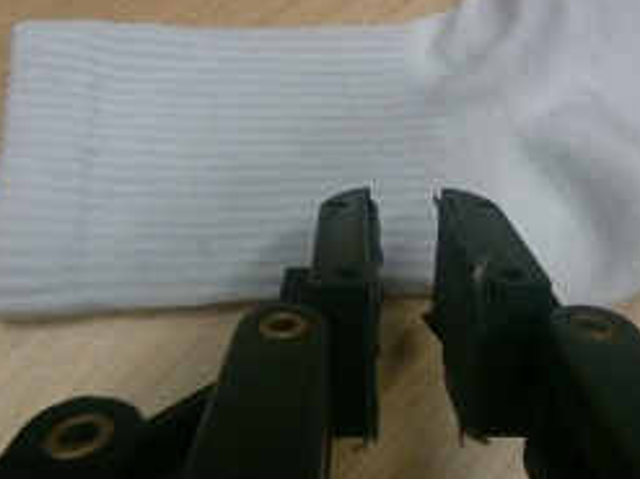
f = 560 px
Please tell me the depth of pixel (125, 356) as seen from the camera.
Somewhere near 11.7 centimeters.
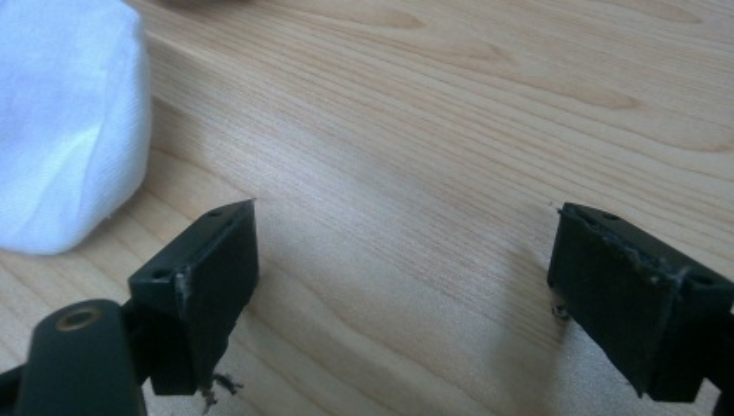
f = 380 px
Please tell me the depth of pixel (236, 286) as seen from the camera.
Somewhere near 8.0 centimeters.
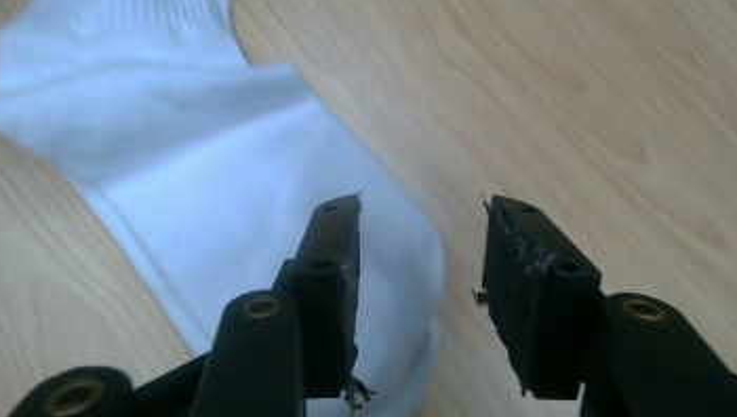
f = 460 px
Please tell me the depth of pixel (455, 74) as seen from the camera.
Somewhere near 20.2 centimeters.
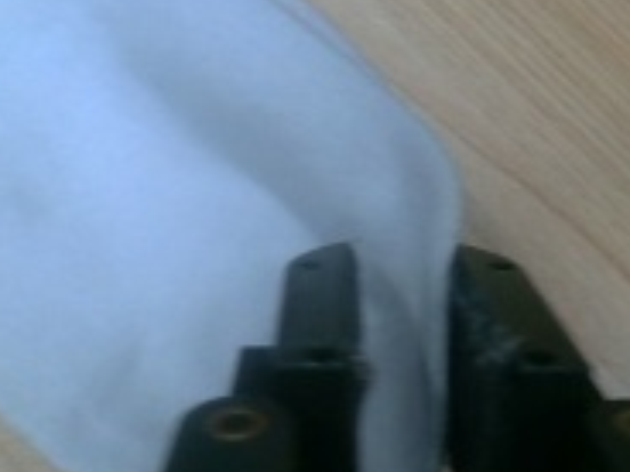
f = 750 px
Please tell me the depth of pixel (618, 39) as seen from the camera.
Somewhere near 15.1 centimeters.
